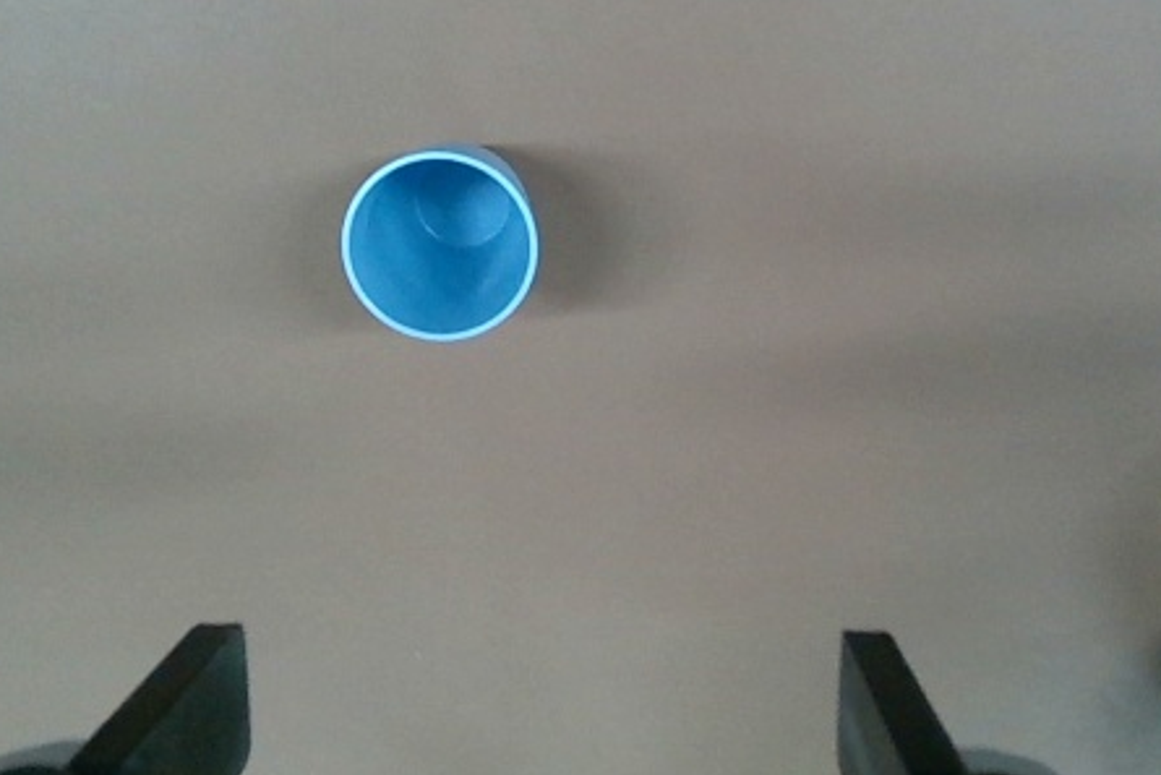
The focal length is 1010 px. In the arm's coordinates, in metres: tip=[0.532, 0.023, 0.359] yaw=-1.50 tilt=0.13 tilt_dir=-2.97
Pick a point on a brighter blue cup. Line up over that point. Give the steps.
Brighter blue cup: pixel (442, 230)
Going straight down, the gripper lands at: (581, 231)
Offset right in the image: about -0.070 m
Offset up in the image: about 0.002 m
Image right, in the arm's axes = (cos(yaw), sin(yaw)) = (cos(-1.50), sin(-1.50)) = (0.071, -0.997)
Image up, in the arm's axes = (-sin(yaw), cos(yaw)) = (0.997, 0.071)
Move = offset right * image right + offset up * image up = -0.070 * (0.071, -0.997) + 0.002 * (0.997, 0.071) = (-0.003, 0.070) m
Goal = tip + move = (0.532, 0.023) + (-0.003, 0.070) = (0.529, 0.093) m
Distance to move = sqrt((-0.003)^2 + 0.070^2) = 0.070 m
Lined up already (within 0.02 m)? 0.070 >= 0.02, so no
